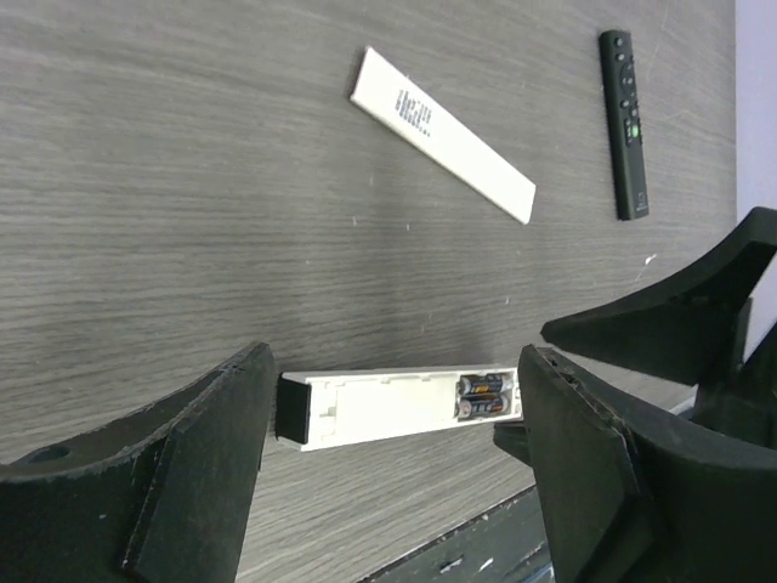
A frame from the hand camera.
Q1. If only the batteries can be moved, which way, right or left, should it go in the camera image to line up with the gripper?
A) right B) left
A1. B)

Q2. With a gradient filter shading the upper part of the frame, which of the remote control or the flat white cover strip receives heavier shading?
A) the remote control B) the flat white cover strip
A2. B)

